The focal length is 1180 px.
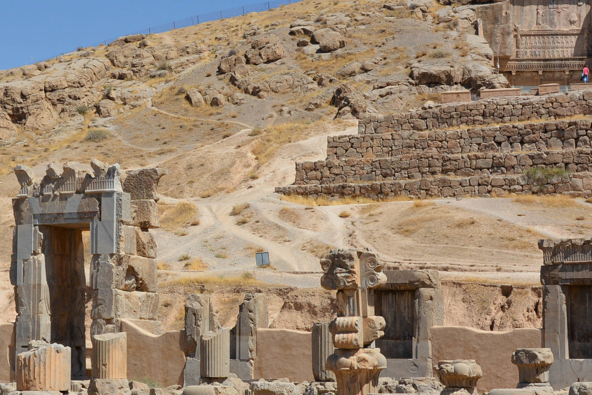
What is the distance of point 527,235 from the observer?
3366 centimetres

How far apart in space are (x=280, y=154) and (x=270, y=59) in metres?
16.8

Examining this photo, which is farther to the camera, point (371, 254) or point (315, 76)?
point (315, 76)

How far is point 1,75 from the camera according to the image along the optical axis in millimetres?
71183

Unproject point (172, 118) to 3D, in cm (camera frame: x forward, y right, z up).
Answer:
(5739, -603, 384)

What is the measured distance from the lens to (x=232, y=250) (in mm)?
34498

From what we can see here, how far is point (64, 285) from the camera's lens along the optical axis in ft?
80.1

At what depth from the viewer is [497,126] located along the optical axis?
42.4m

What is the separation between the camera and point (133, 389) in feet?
67.0

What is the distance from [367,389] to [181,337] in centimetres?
630

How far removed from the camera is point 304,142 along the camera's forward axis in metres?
47.1

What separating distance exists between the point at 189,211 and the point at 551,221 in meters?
12.0

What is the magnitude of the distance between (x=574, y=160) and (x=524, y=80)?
22620 mm

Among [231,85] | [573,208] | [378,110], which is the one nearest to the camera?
[573,208]

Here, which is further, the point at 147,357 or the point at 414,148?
the point at 414,148

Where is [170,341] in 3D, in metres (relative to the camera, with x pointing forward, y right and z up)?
(22.17, -2.37, -2.73)

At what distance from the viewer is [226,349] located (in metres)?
20.1

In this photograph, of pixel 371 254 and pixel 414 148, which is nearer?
pixel 371 254

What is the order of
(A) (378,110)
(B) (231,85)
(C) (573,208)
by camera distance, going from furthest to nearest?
(B) (231,85)
(A) (378,110)
(C) (573,208)

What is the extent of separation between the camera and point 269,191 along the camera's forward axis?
42018 mm

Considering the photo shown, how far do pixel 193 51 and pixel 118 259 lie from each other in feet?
159

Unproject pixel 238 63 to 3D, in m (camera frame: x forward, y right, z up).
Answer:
(62.41, -3.03, 7.05)

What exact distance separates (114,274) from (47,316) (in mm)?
1798
